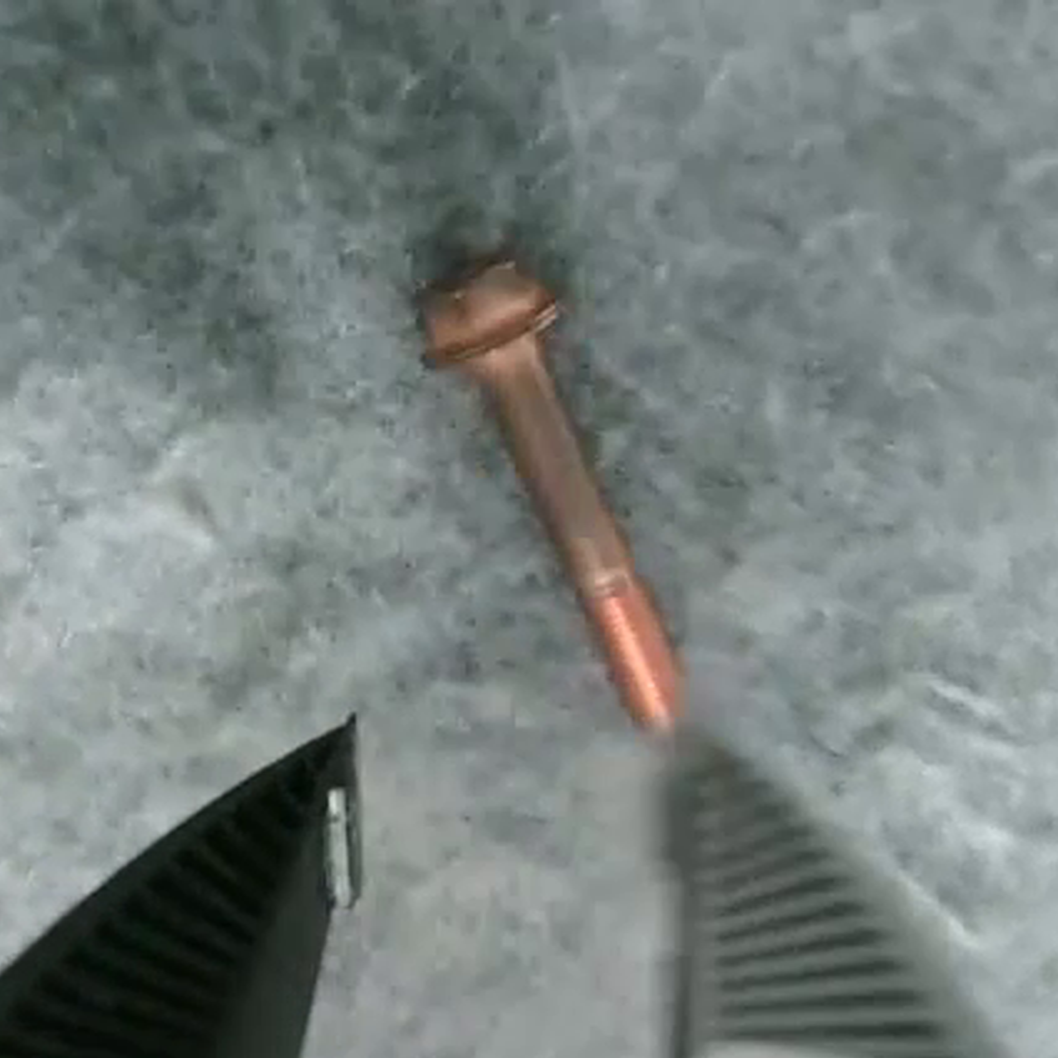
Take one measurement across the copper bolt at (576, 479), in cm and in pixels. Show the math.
Physical span ≈ 6.4 cm
Opposite edges: (458, 274), (673, 647)
Span in the image = √((673 − 458)² + (647 − 274)²) = 431 px
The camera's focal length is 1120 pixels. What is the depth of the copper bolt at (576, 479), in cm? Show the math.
Distance = focal length × physical span ÷ span in the image = 1120 × 6.4 ÷ 431 = 16.6 cm
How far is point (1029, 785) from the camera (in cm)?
18.4
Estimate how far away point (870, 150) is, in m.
0.157
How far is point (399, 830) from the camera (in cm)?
17.4
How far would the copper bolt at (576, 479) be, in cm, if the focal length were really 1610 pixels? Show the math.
Distance = focal length × physical span ÷ span in the image = 1610 × 6.4 ÷ 431 = 23.9 cm
